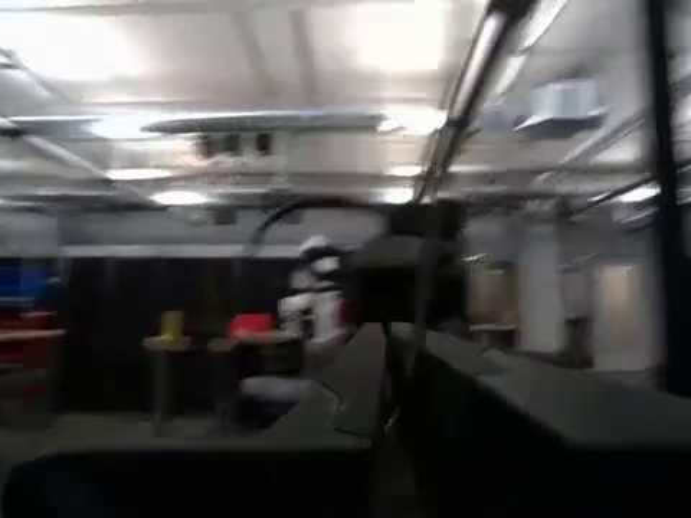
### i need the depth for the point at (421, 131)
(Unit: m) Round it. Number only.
4.1

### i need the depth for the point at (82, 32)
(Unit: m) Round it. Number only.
3.3

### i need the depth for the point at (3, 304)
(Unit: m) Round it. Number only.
4.3

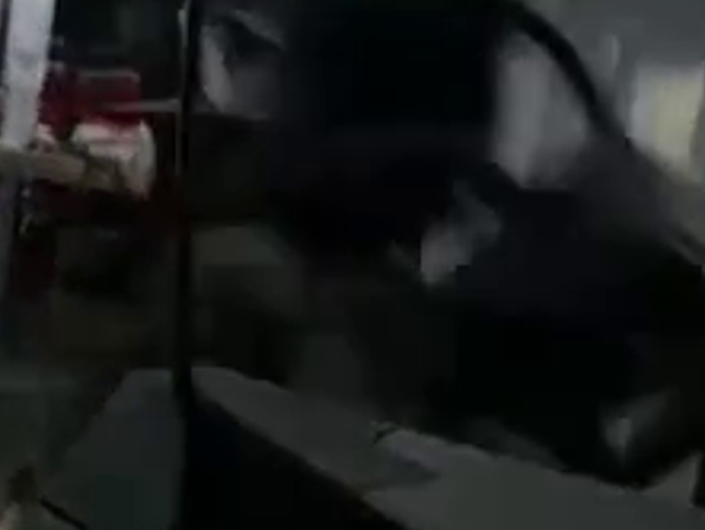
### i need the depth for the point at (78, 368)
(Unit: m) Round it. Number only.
3.4

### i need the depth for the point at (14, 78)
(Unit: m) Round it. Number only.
2.6

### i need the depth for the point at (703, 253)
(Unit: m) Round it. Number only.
0.2

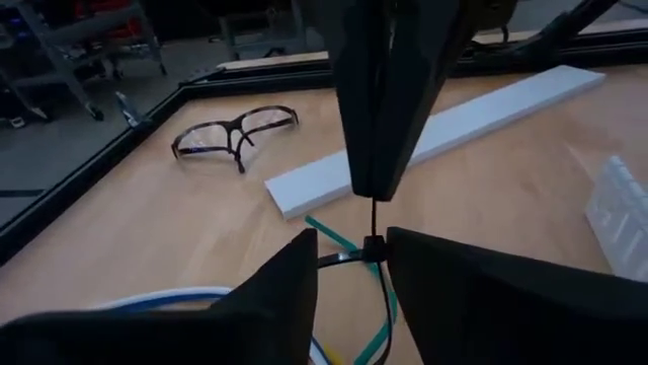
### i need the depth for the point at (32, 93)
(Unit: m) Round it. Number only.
3.0

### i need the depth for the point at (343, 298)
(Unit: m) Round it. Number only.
0.2

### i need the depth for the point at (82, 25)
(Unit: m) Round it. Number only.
2.8

